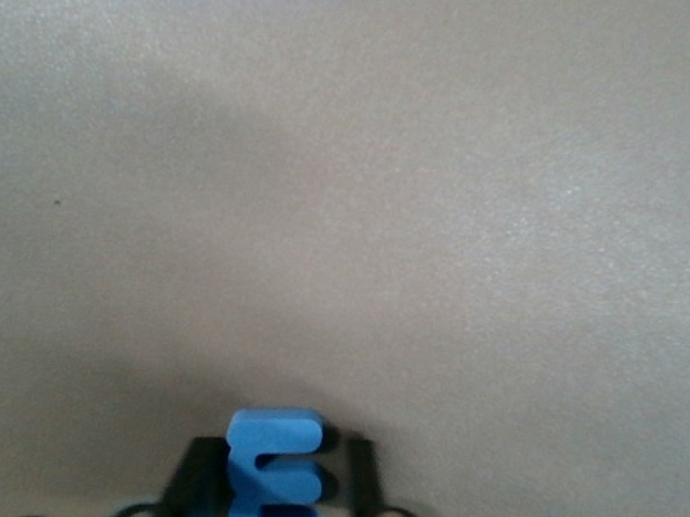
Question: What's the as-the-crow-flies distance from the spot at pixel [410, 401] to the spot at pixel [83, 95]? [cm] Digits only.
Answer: 11.3

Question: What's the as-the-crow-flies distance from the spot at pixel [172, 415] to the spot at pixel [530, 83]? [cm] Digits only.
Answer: 12.4

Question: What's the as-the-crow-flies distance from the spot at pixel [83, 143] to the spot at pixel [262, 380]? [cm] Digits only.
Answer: 7.4

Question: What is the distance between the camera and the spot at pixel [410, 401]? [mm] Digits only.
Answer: 156

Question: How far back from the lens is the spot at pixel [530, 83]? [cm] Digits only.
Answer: 14.9

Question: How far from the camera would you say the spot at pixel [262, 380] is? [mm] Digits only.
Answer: 153

